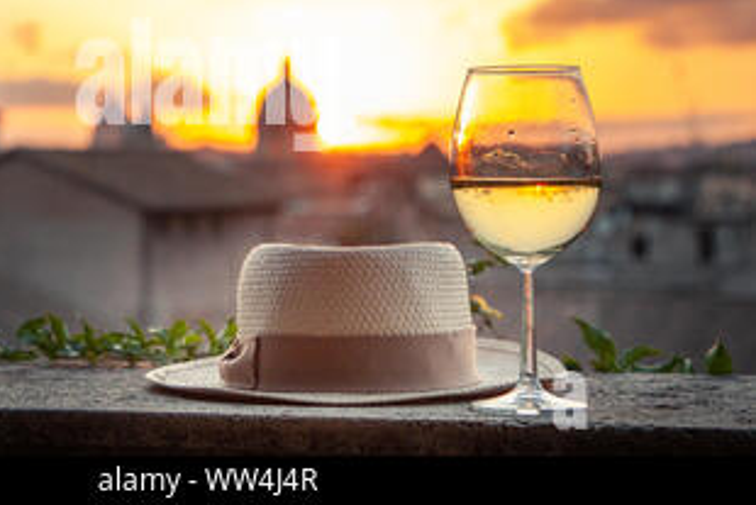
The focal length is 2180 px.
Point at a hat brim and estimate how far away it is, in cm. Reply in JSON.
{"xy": [488, 381], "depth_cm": 146.5}
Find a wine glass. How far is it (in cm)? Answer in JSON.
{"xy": [525, 186], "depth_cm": 140.2}
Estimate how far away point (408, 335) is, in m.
1.441
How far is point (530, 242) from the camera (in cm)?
141.1
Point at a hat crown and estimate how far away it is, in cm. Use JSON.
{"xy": [354, 291], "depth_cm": 144.2}
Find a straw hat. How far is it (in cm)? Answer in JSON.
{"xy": [352, 330], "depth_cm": 143.8}
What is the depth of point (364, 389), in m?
1.434
